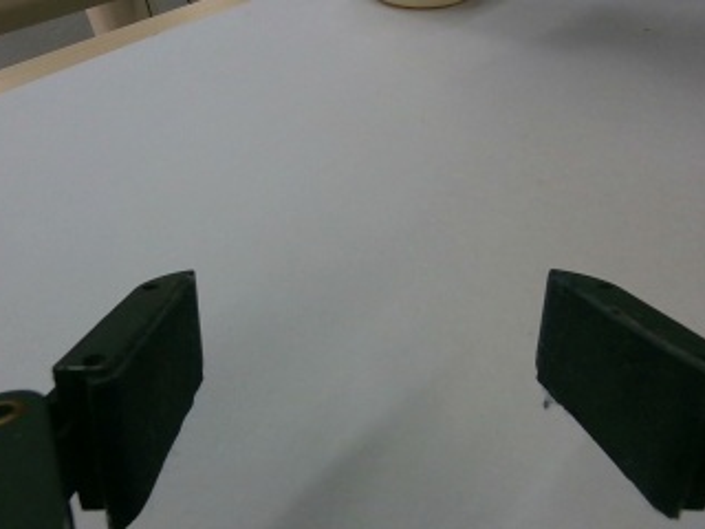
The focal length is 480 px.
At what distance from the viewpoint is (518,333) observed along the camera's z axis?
181mm

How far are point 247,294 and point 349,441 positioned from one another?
0.074m

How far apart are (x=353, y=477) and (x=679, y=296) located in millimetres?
146

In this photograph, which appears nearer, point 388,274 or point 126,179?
point 388,274

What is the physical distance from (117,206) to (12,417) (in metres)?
0.194

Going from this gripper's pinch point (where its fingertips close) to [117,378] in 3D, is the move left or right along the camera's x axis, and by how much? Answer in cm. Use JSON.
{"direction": "left", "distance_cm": 3.7}

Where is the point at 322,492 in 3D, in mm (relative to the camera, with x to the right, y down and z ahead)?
(-9, 69, 143)

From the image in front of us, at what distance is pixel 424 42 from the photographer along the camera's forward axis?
35.3 centimetres

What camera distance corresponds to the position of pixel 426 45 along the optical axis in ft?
1.152

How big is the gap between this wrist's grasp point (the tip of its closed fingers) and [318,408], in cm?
6.5

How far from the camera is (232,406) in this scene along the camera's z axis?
16.2cm

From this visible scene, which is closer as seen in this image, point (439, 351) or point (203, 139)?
point (439, 351)

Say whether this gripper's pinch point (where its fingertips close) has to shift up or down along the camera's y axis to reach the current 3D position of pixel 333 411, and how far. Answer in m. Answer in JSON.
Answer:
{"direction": "down", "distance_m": 0.042}

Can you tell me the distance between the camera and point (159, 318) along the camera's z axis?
7.8 cm

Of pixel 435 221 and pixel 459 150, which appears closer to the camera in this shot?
pixel 435 221

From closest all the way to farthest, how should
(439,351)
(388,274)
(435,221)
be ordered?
(439,351) < (388,274) < (435,221)

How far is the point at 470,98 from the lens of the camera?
29.8cm

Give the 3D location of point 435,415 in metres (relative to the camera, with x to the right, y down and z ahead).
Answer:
(0.027, 0.050, 0.160)

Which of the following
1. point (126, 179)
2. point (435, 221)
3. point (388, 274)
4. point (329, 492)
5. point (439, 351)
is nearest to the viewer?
point (329, 492)

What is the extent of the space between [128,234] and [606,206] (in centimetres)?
22.5

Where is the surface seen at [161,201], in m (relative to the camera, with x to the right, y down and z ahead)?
(-0.095, -0.031, 0.235)

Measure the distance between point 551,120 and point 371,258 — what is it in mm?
152

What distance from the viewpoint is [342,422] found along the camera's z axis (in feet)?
0.519

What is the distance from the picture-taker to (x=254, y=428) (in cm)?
15.7

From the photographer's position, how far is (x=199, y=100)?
0.303 meters

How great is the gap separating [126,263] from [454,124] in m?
0.192

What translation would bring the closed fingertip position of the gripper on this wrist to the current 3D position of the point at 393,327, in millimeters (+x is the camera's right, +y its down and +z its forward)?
(11, 16, 70)
